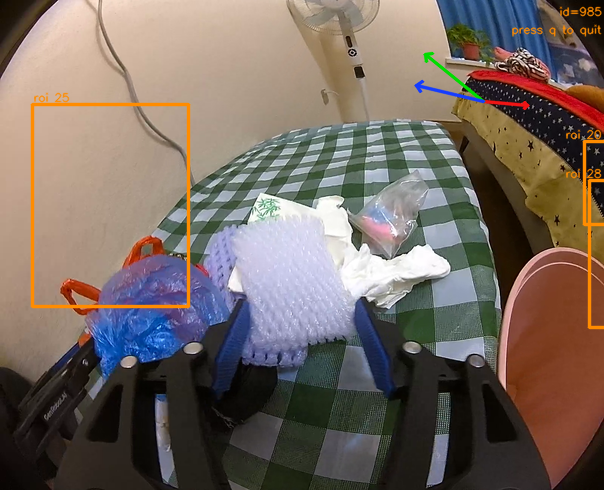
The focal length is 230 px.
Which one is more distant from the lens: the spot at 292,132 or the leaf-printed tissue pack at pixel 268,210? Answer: the spot at 292,132
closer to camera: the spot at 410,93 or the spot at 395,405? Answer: the spot at 395,405
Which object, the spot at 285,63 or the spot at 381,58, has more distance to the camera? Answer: the spot at 381,58
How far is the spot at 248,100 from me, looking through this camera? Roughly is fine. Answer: 547 millimeters
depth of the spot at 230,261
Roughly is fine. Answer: 154 millimeters
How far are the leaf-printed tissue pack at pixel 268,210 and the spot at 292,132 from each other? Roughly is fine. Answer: 421 millimeters
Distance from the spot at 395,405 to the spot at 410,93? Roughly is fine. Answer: 1535 millimeters
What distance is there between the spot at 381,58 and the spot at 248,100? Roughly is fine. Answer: 1012 millimeters
